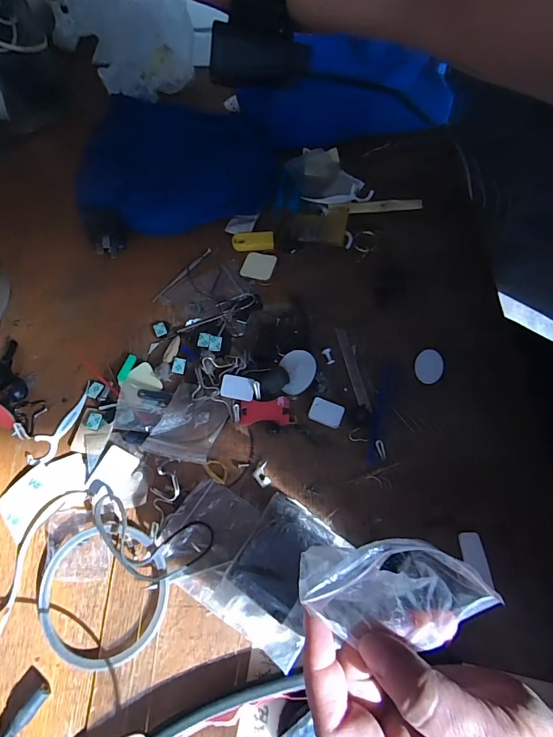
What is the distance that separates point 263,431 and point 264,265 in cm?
15.9

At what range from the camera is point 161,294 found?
1.157 feet

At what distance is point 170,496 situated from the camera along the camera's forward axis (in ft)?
0.930

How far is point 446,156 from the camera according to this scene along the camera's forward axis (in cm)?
40.1

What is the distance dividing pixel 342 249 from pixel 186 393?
201mm

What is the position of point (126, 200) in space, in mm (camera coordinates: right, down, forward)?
(-142, -158, 364)

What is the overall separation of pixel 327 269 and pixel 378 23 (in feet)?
0.570

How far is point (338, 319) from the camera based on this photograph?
0.338 metres

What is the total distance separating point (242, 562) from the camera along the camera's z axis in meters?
0.249

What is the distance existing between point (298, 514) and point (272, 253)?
0.776 feet

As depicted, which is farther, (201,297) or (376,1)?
(201,297)

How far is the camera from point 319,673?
0.517 feet

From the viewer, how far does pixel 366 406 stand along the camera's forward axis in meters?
0.306

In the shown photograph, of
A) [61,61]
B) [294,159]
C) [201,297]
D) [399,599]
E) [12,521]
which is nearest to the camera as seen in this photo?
[399,599]

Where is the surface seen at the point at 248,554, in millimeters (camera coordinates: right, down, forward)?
(-18, 121, 252)

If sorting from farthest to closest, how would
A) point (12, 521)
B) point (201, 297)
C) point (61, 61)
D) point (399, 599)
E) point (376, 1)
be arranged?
point (61, 61) → point (201, 297) → point (12, 521) → point (376, 1) → point (399, 599)

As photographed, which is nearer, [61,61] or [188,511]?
[188,511]

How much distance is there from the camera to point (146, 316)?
13.69 inches

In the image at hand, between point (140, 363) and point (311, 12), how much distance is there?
280 mm

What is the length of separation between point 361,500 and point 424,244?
0.794ft

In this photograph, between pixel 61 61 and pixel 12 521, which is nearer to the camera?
pixel 12 521

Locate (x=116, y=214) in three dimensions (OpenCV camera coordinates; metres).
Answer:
(-0.153, -0.147, 0.366)

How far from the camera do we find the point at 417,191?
1.284ft
